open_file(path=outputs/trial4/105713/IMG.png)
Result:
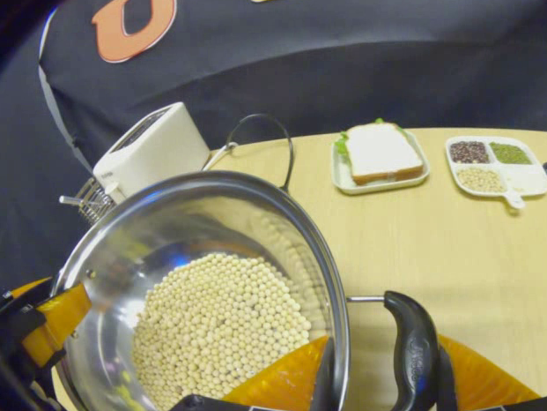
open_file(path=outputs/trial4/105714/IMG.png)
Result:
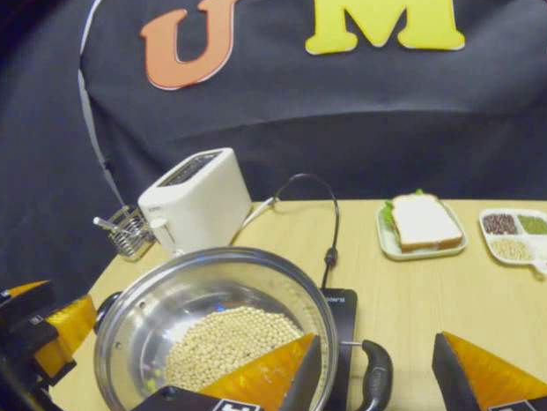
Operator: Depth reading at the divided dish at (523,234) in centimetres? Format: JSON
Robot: {"estimate_cm": 35.4}
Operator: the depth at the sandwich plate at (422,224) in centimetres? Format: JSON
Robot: {"estimate_cm": 42.8}
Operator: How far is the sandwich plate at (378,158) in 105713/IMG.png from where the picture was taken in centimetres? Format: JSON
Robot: {"estimate_cm": 40.7}
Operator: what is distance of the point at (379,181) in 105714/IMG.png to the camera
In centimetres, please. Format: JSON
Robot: {"estimate_cm": 66.9}
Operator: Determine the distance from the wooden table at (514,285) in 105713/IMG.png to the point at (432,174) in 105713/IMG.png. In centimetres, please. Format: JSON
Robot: {"estimate_cm": 24.2}
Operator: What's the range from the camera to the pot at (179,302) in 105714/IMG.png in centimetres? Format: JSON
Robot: {"estimate_cm": 30.8}
